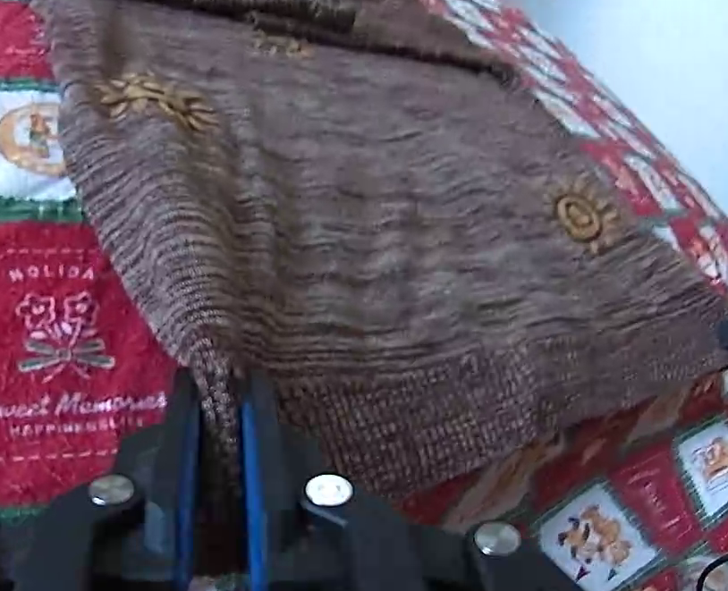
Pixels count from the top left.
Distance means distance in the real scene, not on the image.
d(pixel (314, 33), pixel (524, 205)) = 0.186m.
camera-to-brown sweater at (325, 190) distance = 0.241m.
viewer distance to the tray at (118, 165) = No tray in view.
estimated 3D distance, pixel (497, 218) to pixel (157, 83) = 0.192m.
